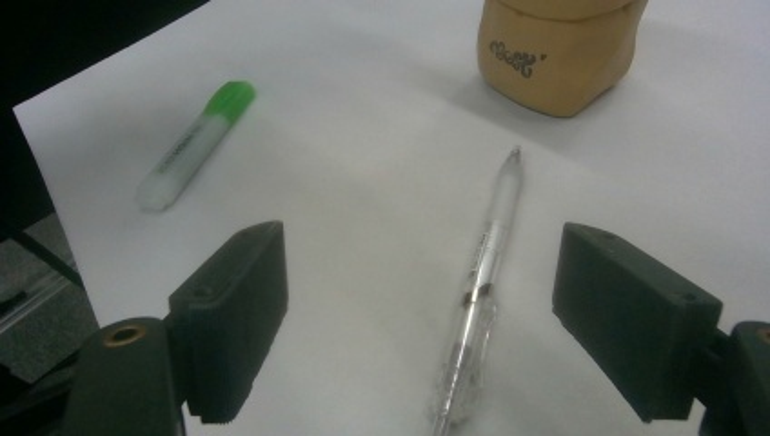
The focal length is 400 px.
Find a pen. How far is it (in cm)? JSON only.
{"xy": [164, 184], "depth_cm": 24.9}
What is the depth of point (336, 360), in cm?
16.9
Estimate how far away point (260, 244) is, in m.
0.084
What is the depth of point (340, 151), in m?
0.248
